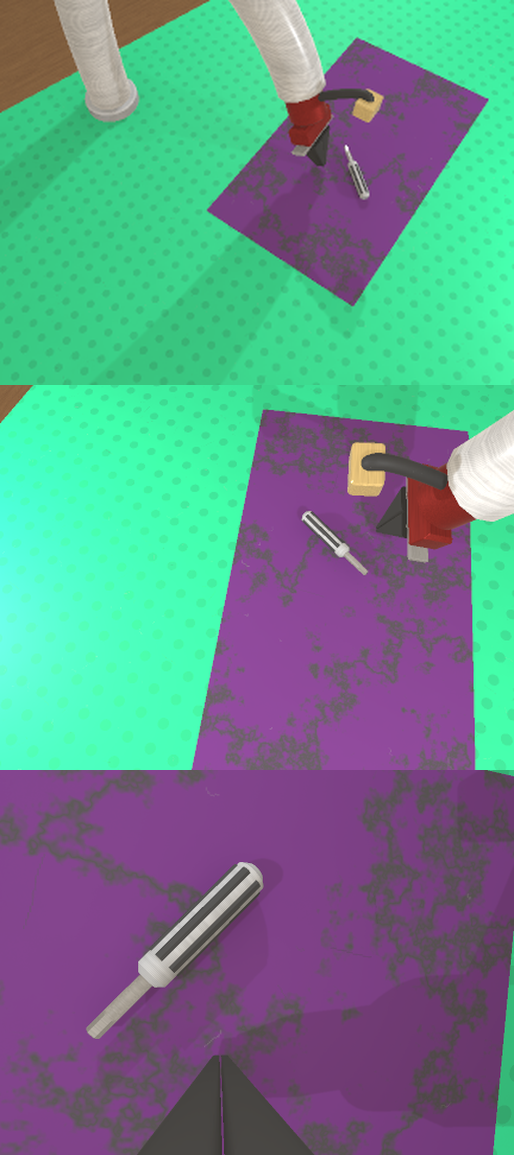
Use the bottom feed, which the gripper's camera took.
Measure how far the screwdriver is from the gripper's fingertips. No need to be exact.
2 inches
